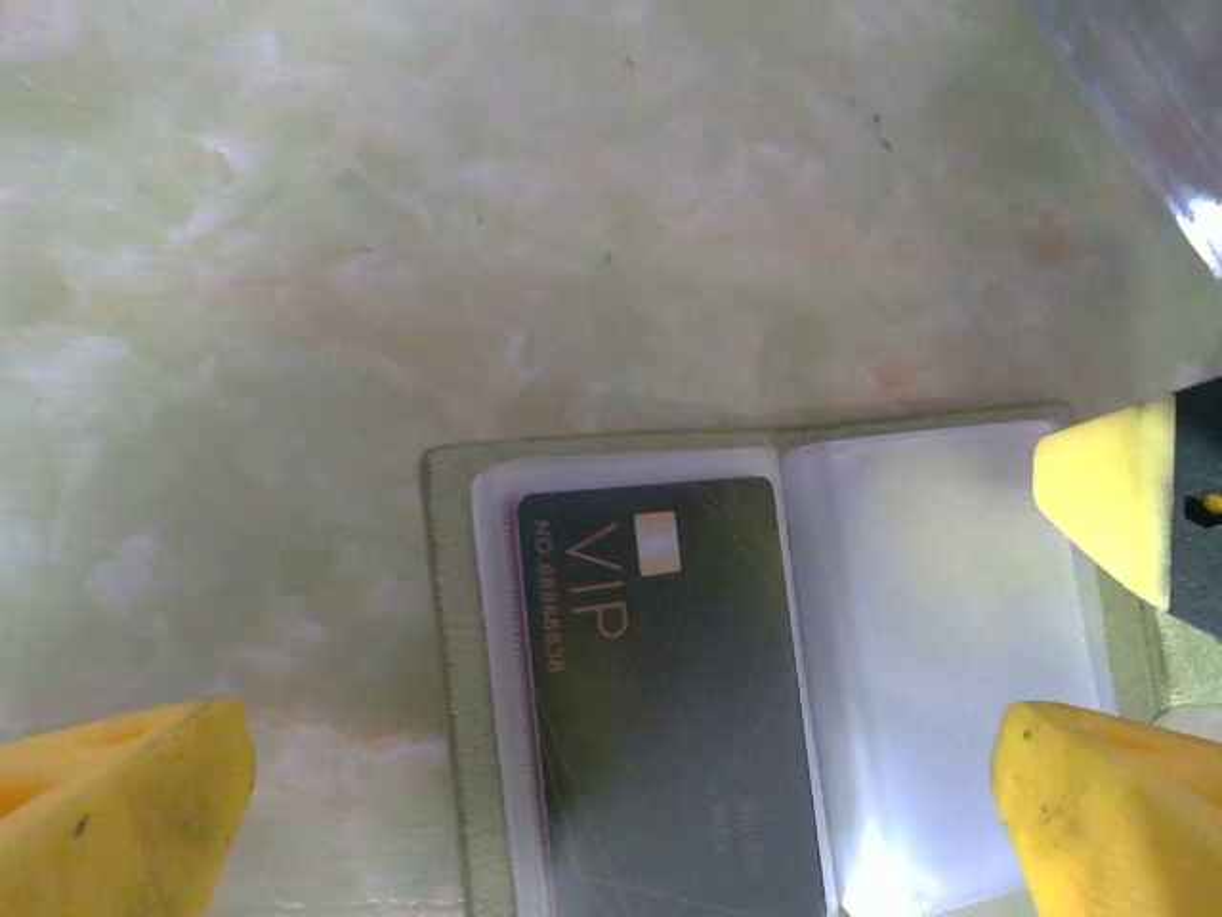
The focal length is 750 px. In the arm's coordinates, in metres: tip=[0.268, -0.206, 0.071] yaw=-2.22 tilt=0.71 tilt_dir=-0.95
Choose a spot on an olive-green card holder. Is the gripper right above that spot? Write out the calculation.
Olive-green card holder: pixel (470, 673)
Going straight down, the gripper lands at: (559, 657)
Offset right in the image ≈ -0.015 m
Offset up in the image ≈ -0.005 m
Image right, in the arm's axes = (cos(yaw), sin(yaw)) = (cos(-2.22), sin(-2.22)) = (-0.605, -0.797)
Image up, in the arm's axes = (-sin(yaw), cos(yaw)) = (0.797, -0.605)
Move = offset right * image right + offset up * image up = -0.015 * (-0.605, -0.797) + (-0.005) * (0.797, -0.605) = (0.005, 0.015) m
Target = tip + move = (0.268, -0.206) + (0.005, 0.015) = (0.273, -0.191) m
Distance to move = sqrt(0.005^2 + 0.015^2) = 0.016 m
Lined up (within 0.02 m)? 0.016 < 0.02, so yes
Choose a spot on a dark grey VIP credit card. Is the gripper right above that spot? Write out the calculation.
Dark grey VIP credit card: pixel (669, 709)
Going straight down, the gripper lands at: (559, 657)
Offset right in the image ≈ 0.021 m
Offset up in the image ≈ -0.011 m
Image right, in the arm's axes = (cos(yaw), sin(yaw)) = (cos(-2.22), sin(-2.22)) = (-0.605, -0.797)
Image up, in the arm's axes = (-sin(yaw), cos(yaw)) = (0.797, -0.605)
Move = offset right * image right + offset up * image up = 0.021 * (-0.605, -0.797) + (-0.011) * (0.797, -0.605) = (-0.021, -0.010) m
Target = tip + move = (0.268, -0.206) + (-0.021, -0.010) = (0.247, -0.216) m
Distance to move = sqrt((-0.021)^2 + (-0.010)^2) = 0.023 m
Lined up (within 0.02 m)? 0.023 >= 0.02, so no
